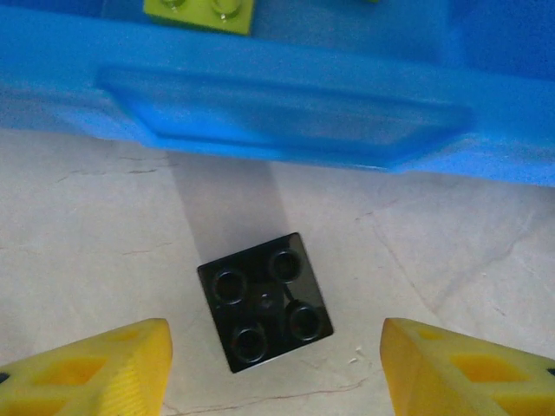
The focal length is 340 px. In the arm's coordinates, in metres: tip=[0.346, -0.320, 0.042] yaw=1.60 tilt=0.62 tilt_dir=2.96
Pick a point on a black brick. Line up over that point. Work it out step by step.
Black brick: at (264, 302)
Spot straight below the gripper: (275, 337)
Error right in the picture ≈ -0.003 m
Error up in the picture ≈ 0.010 m
Picture right, in the arm's axes = (cos(yaw), sin(yaw)) = (cos(1.60), sin(1.60)) = (-0.029, 1.000)
Picture up, in the arm's axes = (-sin(yaw), cos(yaw)) = (-1.000, -0.029)
Move = error right × picture right + error up × picture up = -0.003 × (-0.029, 1.000) + 0.010 × (-1.000, -0.029) = (-0.010, -0.003) m
New position = tip + move = (0.346, -0.320) + (-0.010, -0.003) = (0.336, -0.323) m
Length of the move = √((-0.010)² + (-0.003)²) = 0.010 m
Lined up already (within 0.02 m)? 0.010 < 0.02, so yes
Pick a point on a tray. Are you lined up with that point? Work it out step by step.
Tray: at (286, 113)
Spot straight below the gripper: (275, 337)
Error right in the picture ≈ -0.003 m
Error up in the picture ≈ 0.051 m
Picture right, in the arm's axes = (cos(yaw), sin(yaw)) = (cos(1.60), sin(1.60)) = (-0.029, 1.000)
Picture up, in the arm's axes = (-sin(yaw), cos(yaw)) = (-1.000, -0.029)
Move = error right × picture right + error up × picture up = -0.003 × (-0.029, 1.000) + 0.051 × (-1.000, -0.029) = (-0.051, -0.004) m
New position = tip + move = (0.346, -0.320) + (-0.051, -0.004) = (0.295, -0.324) m
Length of the move = √((-0.051)² + (-0.004)²) = 0.051 m
Lined up (within 0.02 m)? 0.051 ≥ 0.02, so no
